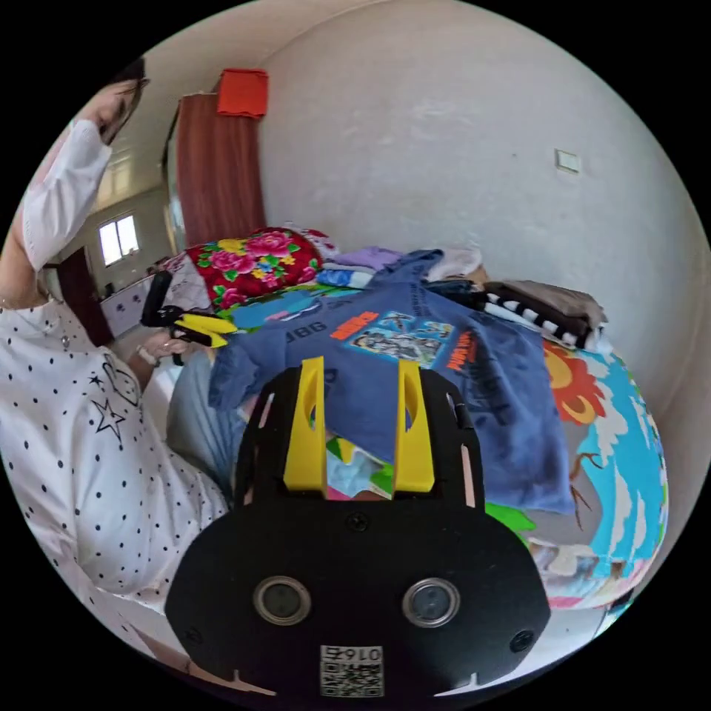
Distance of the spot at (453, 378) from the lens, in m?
about 0.320 m
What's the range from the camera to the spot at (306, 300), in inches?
about 29.1 in
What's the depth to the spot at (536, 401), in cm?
about 24.4 cm
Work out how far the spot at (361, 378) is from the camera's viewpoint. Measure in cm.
about 33.9 cm
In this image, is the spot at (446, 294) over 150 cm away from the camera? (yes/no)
no
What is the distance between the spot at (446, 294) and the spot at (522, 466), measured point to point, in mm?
about 577 mm
